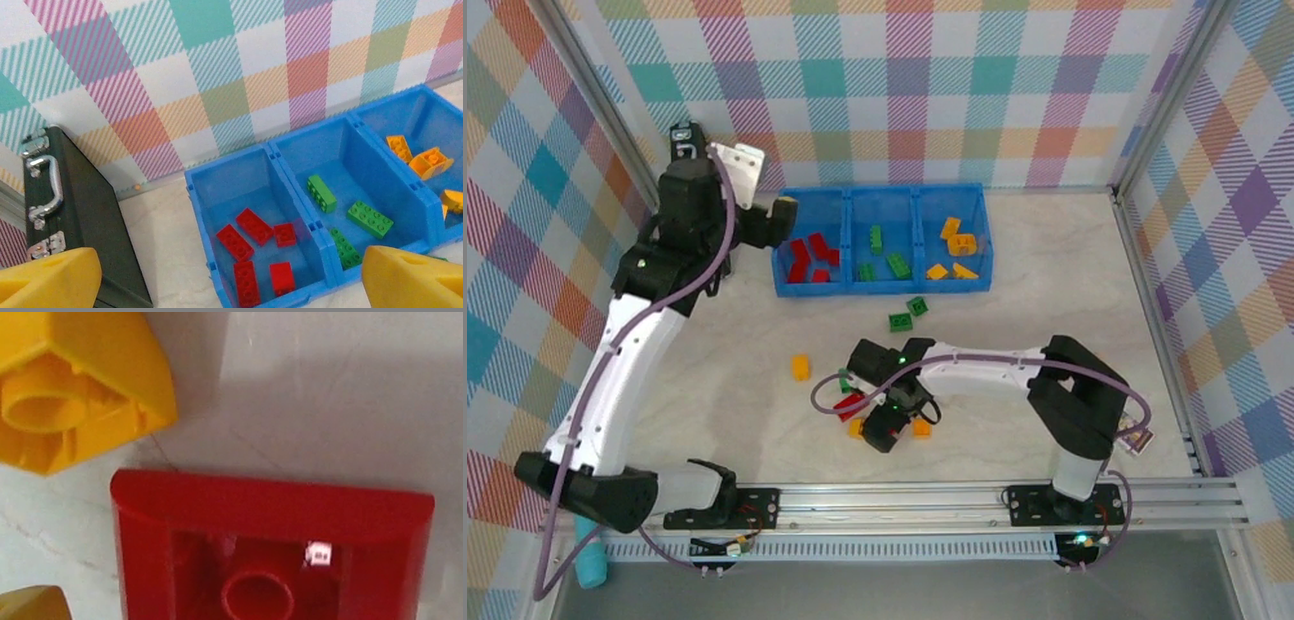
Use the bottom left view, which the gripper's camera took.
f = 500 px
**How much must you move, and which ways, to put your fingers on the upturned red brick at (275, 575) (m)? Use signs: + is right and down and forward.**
(-0.007, -0.009, -0.001)

